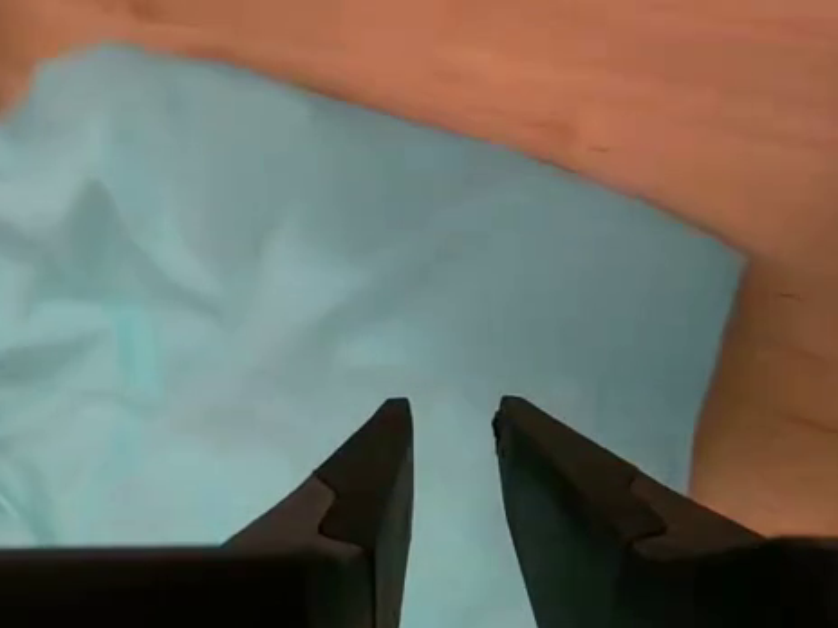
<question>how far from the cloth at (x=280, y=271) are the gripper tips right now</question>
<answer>5.3 in</answer>
